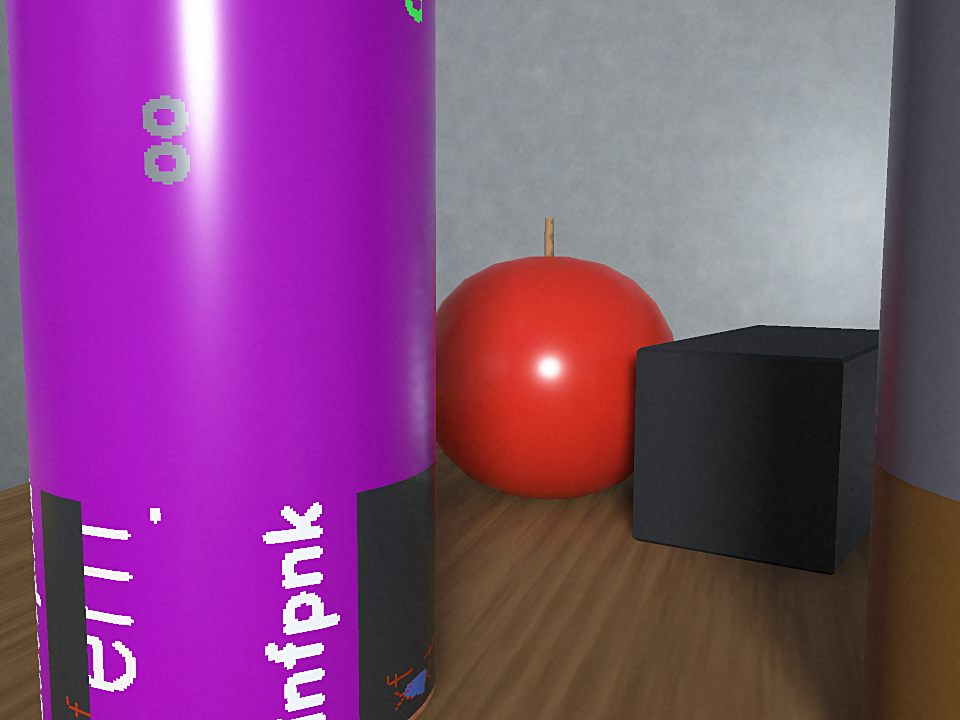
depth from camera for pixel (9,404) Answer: 395.9 centimetres.
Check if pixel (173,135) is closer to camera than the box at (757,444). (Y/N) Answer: Y.
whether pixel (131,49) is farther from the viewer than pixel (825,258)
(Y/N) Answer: N.
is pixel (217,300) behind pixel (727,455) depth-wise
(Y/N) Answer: N.
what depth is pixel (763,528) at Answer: 19.3 centimetres.
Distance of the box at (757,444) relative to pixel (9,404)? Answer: 431.1 centimetres.
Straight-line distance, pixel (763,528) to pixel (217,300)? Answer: 13.6 centimetres.
